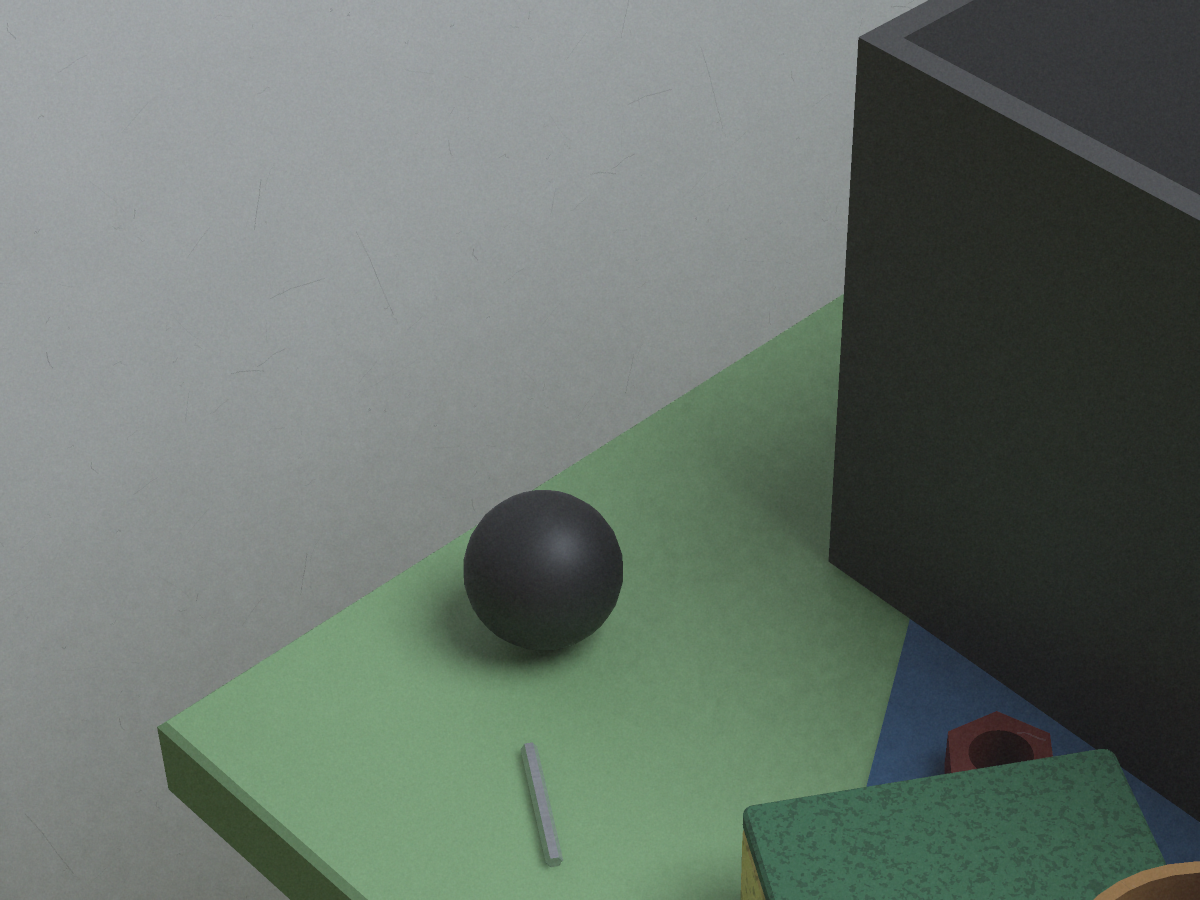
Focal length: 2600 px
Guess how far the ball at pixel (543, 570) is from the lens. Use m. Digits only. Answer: 0.67
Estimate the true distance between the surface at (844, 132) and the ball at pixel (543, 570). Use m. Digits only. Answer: 0.68
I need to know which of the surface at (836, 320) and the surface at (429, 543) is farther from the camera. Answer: surface at (429, 543)
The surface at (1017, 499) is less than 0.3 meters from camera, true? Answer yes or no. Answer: No.
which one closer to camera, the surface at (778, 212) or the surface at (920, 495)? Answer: surface at (920, 495)
